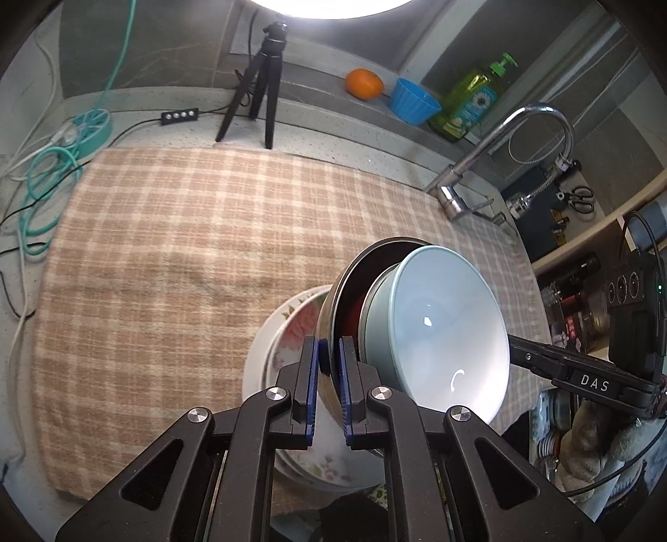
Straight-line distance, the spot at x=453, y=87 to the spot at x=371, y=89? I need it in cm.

23.3 cm

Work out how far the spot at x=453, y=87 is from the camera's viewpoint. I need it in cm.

42.3 cm

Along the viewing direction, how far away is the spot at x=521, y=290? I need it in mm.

485 mm

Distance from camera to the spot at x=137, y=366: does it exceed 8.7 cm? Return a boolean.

True

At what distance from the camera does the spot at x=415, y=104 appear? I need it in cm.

39.9 cm

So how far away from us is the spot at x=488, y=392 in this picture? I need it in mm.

127 mm

